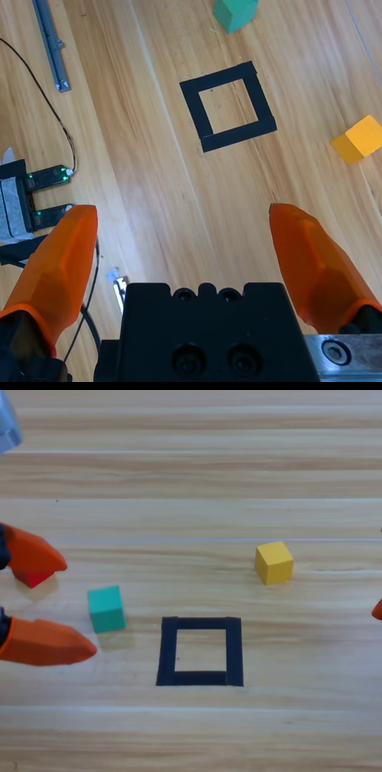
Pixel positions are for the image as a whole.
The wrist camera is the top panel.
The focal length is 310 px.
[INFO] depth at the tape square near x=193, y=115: 418 millimetres.
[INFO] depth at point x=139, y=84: 421 millimetres.
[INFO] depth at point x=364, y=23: 446 millimetres.
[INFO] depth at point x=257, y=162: 414 millimetres.
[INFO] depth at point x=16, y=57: 418 millimetres.
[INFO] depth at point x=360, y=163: 419 millimetres.
